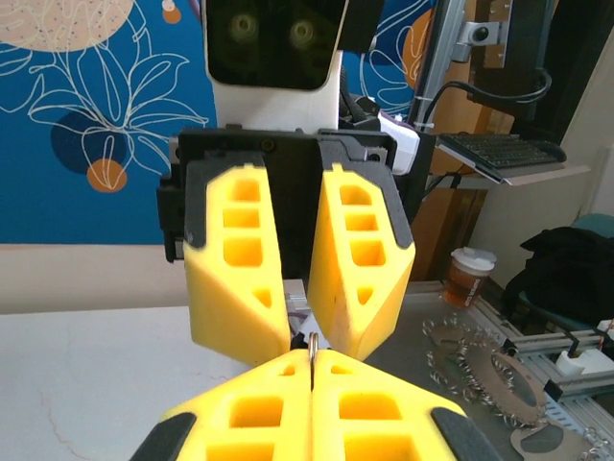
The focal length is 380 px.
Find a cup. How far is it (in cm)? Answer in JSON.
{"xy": [472, 264], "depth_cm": 85.5}
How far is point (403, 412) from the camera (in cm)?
6.4
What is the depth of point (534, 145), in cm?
86.2
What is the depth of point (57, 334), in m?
0.65
